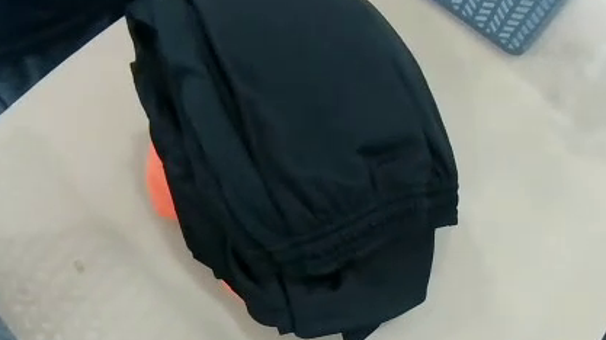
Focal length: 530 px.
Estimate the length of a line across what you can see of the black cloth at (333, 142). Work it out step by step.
Physical size ≈ 19.2 cm
Opposite edges: (173, 195), (436, 109)
Apparent size = √((436 - 173)² + (195 - 109)²) = 277 px
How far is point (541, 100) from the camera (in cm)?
56.4
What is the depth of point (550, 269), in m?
0.487
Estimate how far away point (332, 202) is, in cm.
31.4
